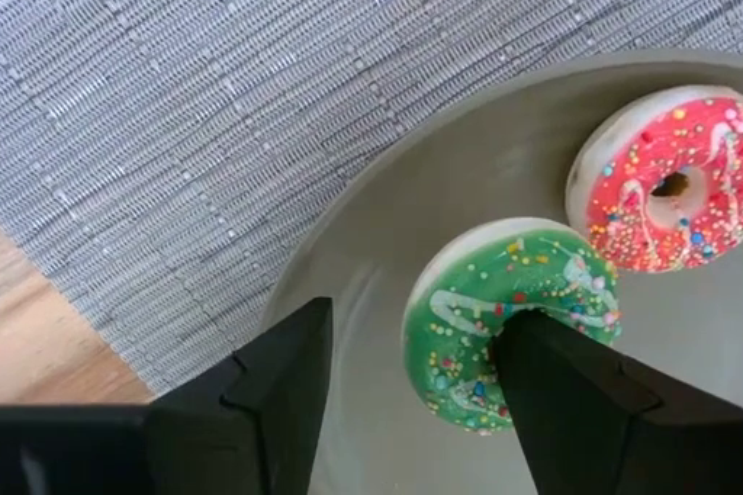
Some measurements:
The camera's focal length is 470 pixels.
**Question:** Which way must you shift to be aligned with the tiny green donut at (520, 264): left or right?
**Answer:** right

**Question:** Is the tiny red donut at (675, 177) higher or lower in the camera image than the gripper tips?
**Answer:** higher

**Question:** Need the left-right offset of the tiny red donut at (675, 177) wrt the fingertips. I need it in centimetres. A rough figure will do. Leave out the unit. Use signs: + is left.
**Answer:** -7

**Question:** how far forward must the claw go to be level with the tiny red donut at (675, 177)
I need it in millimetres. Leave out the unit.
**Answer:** 19

